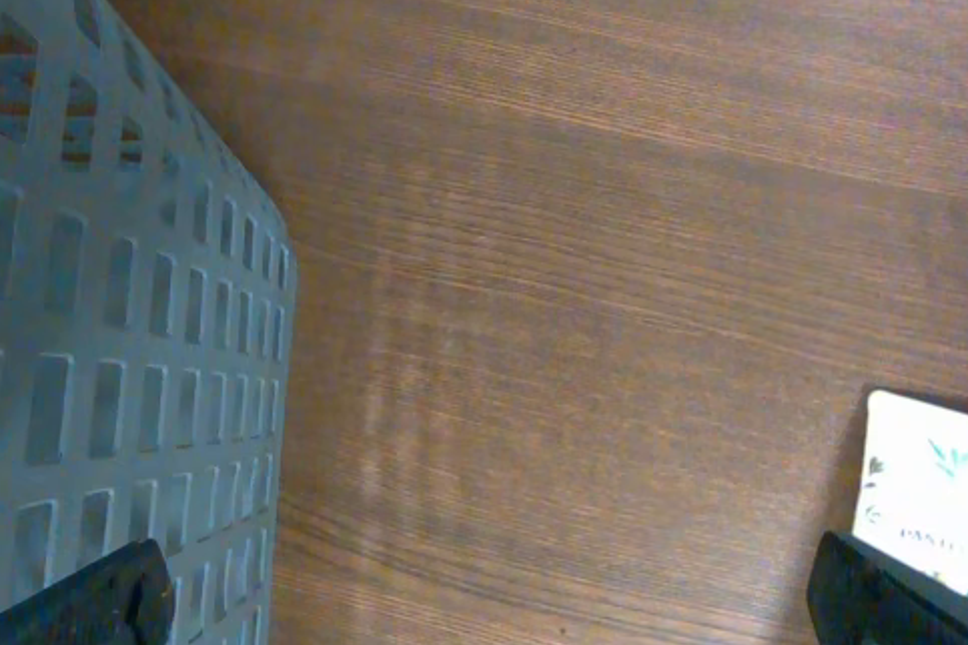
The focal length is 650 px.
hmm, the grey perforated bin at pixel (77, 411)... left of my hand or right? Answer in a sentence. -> Relative to the end effector, the grey perforated bin at pixel (77, 411) falls on the left.
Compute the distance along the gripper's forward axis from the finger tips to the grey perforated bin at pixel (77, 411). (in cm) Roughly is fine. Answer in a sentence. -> To be level with the grey perforated bin at pixel (77, 411), the gripper must still advance 7 cm.
